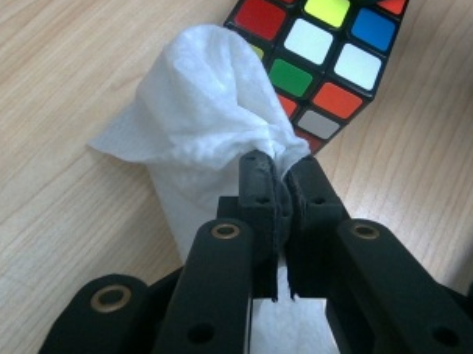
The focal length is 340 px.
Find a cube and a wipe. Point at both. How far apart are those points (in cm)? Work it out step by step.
Cube: pixel (327, 50), depth: about 11.8 cm
Wipe: pixel (202, 113), depth: about 8.7 cm
Difference in the image plane: about 4.8 cm
Depth difference = 11.8 - 8.7 = 3.1 cm
Straight-line distance = sqrt(difference in the image plane^2 + depth difference^2) = sqrt(4.8^2 + 3.1^2) = 5.7 cm
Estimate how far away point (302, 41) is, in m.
0.117
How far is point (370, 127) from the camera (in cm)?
17.4
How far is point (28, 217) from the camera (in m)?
0.134
